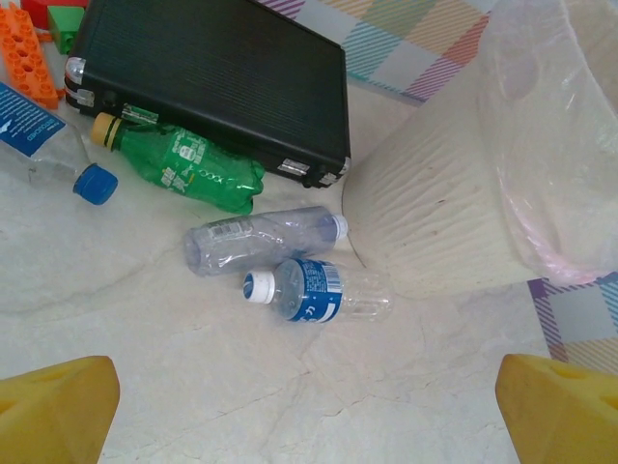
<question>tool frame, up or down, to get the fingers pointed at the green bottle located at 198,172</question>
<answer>The gripper should go down.</answer>
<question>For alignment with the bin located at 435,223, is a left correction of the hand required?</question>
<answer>No.</answer>
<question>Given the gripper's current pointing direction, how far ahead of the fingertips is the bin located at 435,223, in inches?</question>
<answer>It's 10.7 in.</answer>
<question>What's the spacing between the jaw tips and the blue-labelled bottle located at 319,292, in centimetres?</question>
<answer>approx 27.1 cm</answer>
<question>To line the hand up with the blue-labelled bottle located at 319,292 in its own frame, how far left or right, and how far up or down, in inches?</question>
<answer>Shift 0.6 in right and 5.4 in down.</answer>
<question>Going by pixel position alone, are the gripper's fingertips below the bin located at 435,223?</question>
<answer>Yes.</answer>
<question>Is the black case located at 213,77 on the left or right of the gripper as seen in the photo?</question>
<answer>Should be left.</answer>
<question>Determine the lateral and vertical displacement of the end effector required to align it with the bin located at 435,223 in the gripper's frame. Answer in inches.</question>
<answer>Aligning the claw with the bin located at 435,223 in the gripper's own frame takes 5.1 in right and 3.3 in down.</answer>
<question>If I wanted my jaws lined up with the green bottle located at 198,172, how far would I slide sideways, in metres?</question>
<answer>Should be 0.098 m left.</answer>
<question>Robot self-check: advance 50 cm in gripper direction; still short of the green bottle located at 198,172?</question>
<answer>No.</answer>
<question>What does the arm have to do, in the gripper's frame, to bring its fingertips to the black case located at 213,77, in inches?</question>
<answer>Go 3.6 in left, 1.8 in up and 13.7 in forward.</answer>
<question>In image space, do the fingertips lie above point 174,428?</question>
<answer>Yes.</answer>
